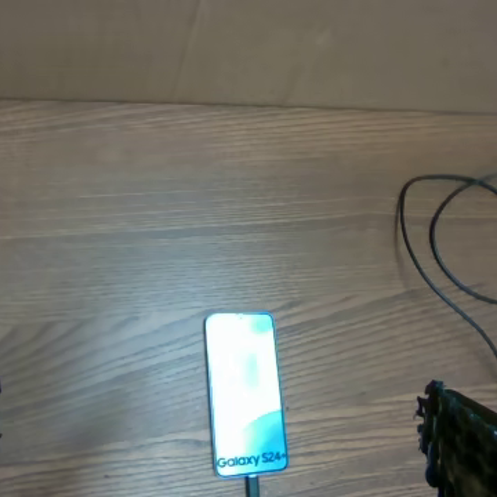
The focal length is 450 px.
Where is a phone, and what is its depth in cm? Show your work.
Pixel: (247, 420)
Opposite edges: (210, 396), (279, 391)
Size in the image = √((279 - 210)² + (396 - 391)²) = 69 px
True size ≈ 7.3 cm
Distance from the camera = focal length × true size / size in the image = 450 × 7.3 / 69 = 47.6 cm
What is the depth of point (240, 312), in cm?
49.0
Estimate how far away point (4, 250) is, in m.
0.452
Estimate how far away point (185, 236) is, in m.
0.502
